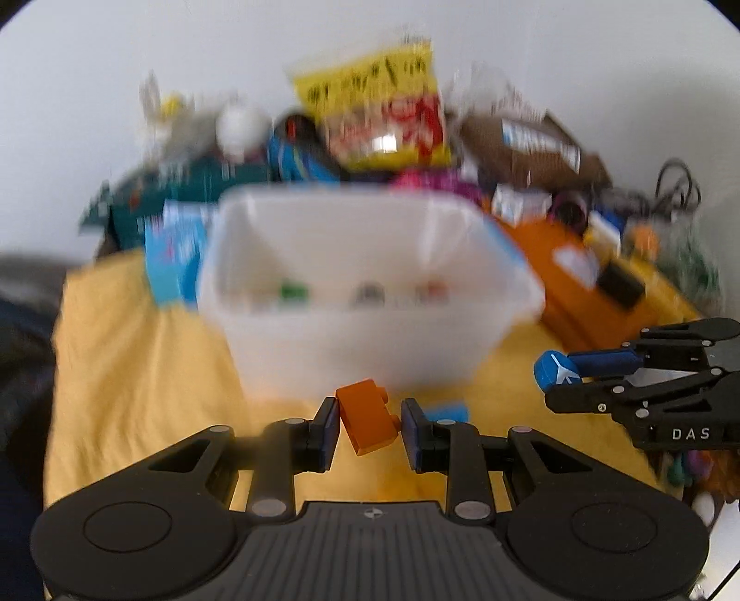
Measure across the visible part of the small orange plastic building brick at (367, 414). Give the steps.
Real span ≈ 3.2 cm
Edges: (356, 383), (381, 448)
Apparent span = √((381 - 356)² + (448 - 383)²) = 70 px
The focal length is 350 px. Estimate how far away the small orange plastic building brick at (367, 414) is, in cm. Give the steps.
Distance from the camera = focal length × real span / apparent span = 350 × 3.2 / 70 = 16.0 cm
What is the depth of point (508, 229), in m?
0.493
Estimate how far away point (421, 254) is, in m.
0.419
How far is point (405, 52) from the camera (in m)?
0.491
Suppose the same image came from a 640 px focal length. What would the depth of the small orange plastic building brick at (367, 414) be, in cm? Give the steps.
Distance from the camera = focal length × real span / apparent span = 640 × 3.2 / 70 = 29.3 cm
